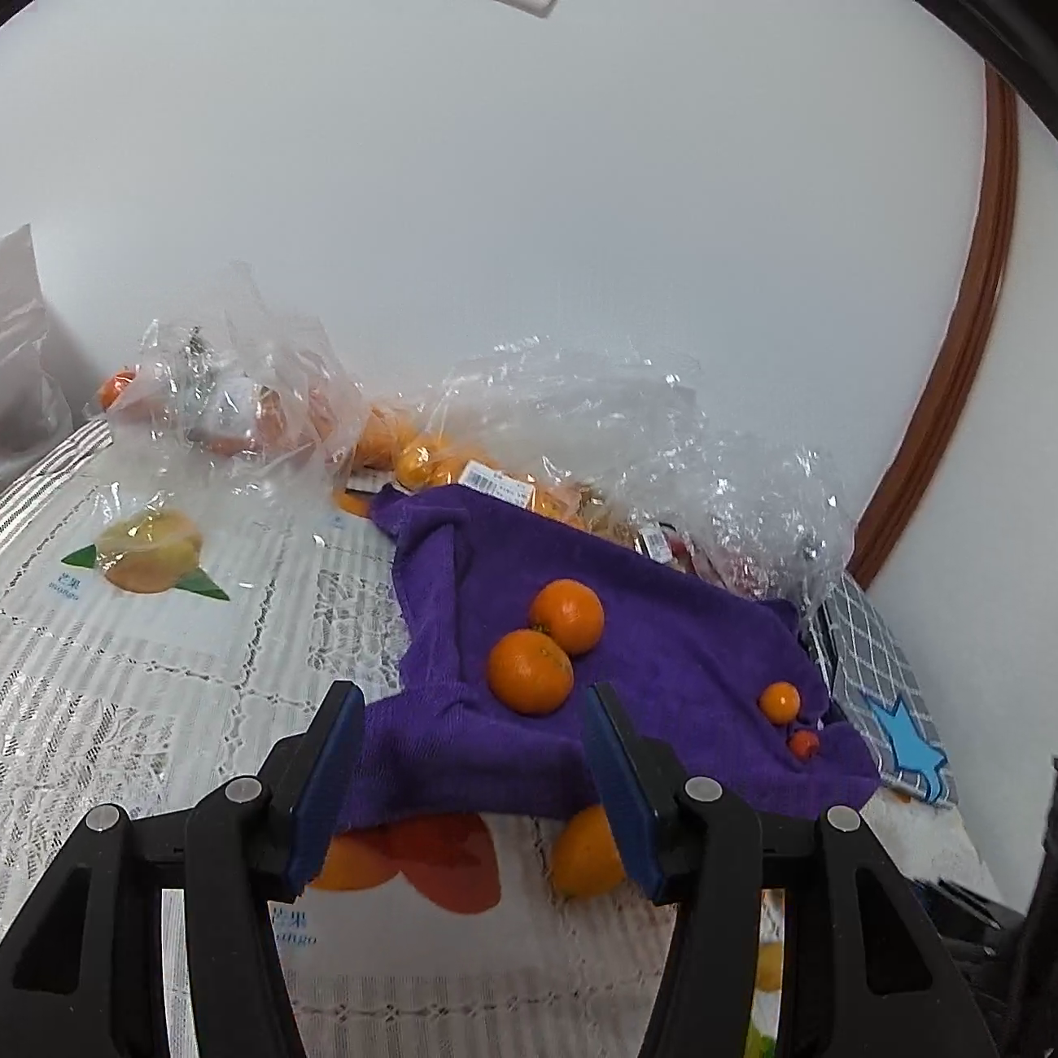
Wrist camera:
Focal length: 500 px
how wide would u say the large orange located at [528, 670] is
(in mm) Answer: Close to 41 mm.
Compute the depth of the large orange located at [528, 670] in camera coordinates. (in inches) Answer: The large orange located at [528, 670] sits about 8.6 in away.
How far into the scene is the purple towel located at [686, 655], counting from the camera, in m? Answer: Roughly 0.342 m.
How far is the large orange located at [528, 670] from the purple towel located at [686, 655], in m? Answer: Estimated: 0.182 m.
